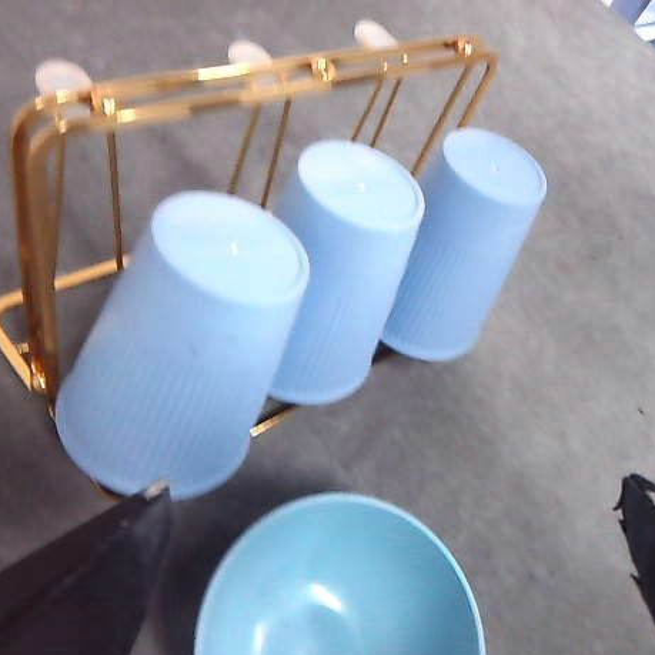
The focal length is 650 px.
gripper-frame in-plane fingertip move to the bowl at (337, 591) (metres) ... 0.030 left and 0.151 down
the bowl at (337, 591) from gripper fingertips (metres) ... 0.213
